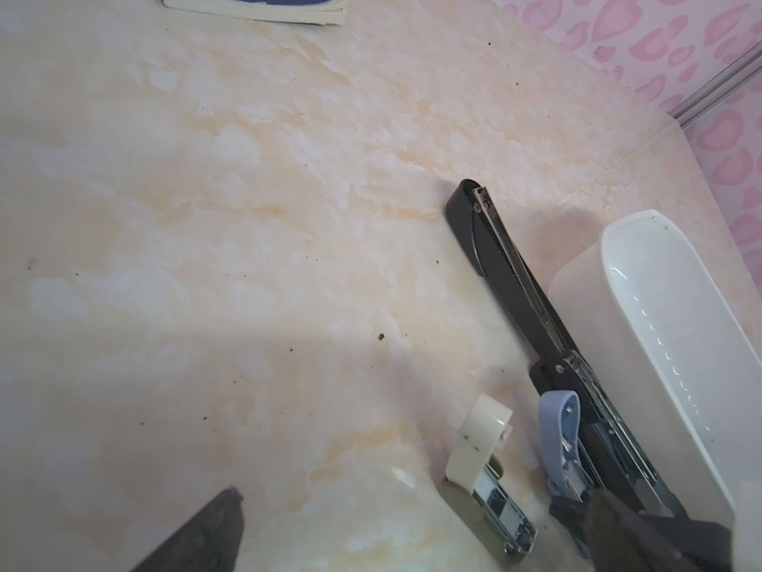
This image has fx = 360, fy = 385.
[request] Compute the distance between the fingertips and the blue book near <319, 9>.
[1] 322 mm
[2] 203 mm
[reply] 1
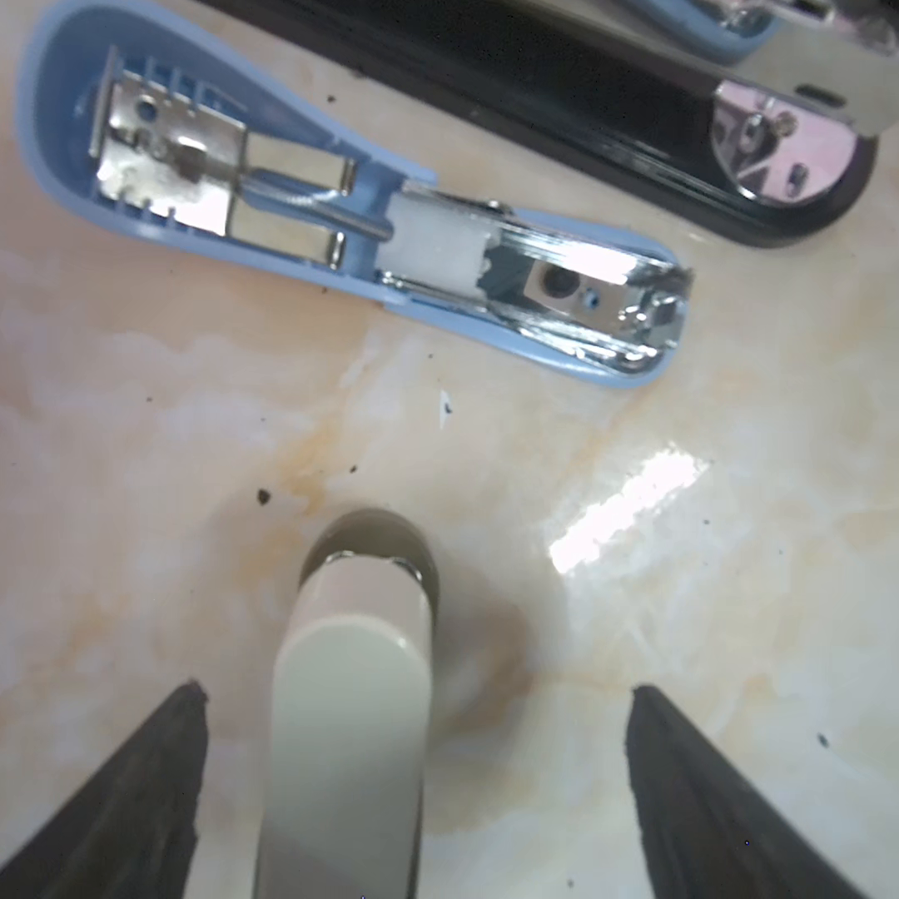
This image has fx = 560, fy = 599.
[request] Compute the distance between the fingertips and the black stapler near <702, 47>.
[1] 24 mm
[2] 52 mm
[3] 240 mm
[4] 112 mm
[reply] 4
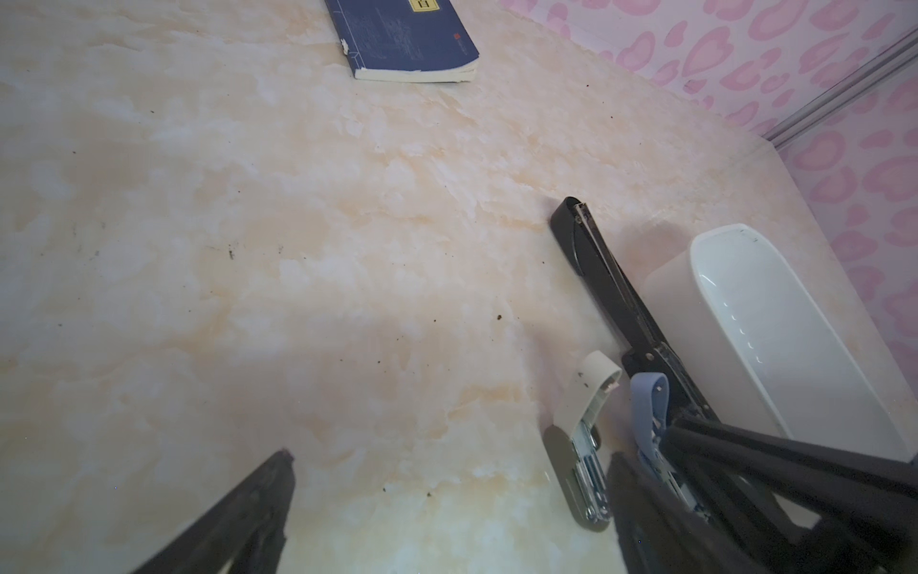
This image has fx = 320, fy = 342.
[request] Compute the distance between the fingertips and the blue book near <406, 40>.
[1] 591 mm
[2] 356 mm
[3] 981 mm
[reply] 2
